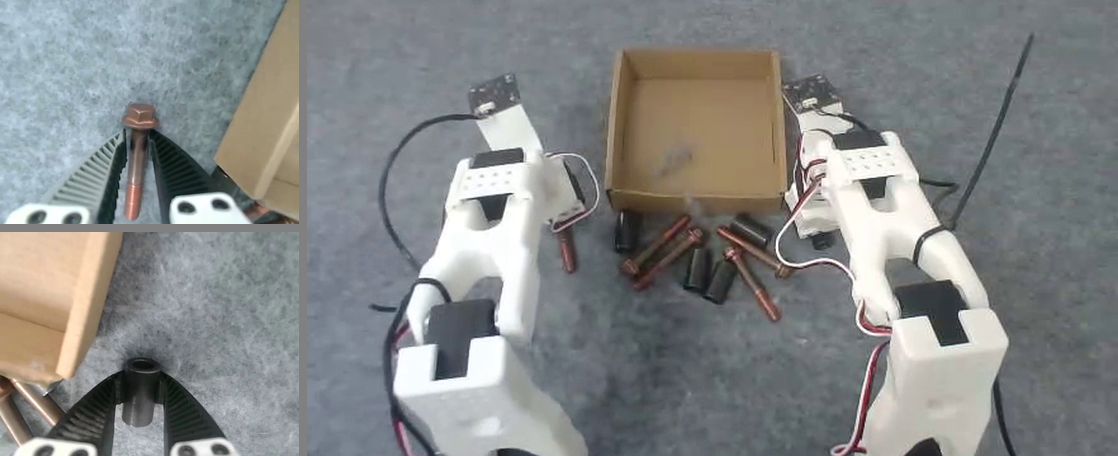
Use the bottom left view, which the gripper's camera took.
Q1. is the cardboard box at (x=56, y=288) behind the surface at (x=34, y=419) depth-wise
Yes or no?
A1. no

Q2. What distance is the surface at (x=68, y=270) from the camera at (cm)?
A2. It's roughly 10.2 centimeters from the lens.

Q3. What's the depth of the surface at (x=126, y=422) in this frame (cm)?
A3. Looks like 11.5 centimeters.

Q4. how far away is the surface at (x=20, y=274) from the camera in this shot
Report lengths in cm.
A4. About 10.2 centimeters from the camera.

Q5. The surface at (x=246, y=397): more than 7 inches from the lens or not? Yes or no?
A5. no

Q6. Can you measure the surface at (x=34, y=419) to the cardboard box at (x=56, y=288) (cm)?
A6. Somewhere around 8.2 centimeters.

